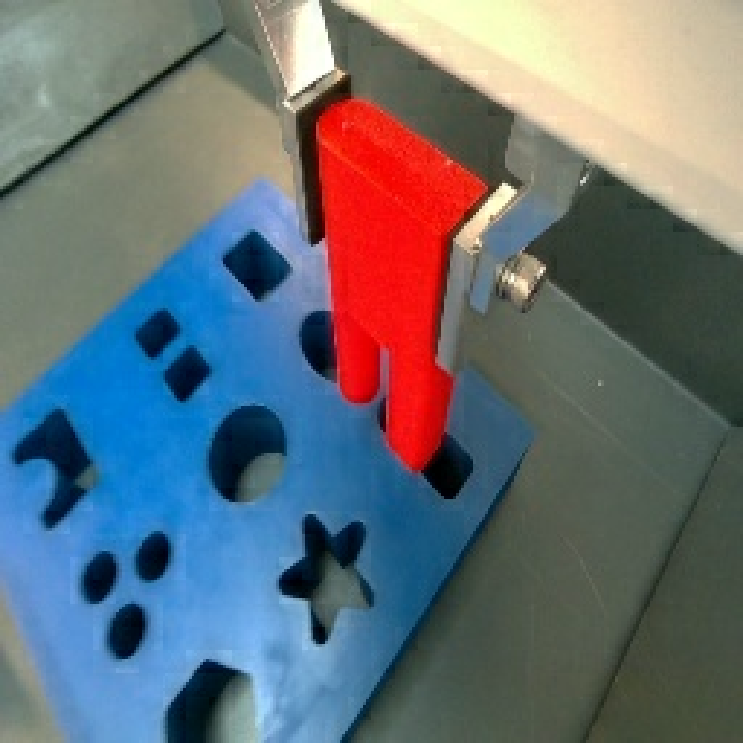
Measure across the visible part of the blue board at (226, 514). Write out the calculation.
Real size ≈ 23.0 cm
Edges: (62, 363), (391, 666)
Size in the image = √((391 − 62)² + (666 − 363)²) = 447 px
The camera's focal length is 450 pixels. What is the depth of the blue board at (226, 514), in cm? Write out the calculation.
Distance = focal length × real size / size in the image = 450 × 23.0 / 447 = 23.2 cm
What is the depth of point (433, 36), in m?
0.08
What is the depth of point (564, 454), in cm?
28.5
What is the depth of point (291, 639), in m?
0.20
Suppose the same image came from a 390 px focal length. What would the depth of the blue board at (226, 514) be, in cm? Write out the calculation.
Distance = focal length × real size / size in the image = 390 × 23.0 / 447 = 20.1 cm
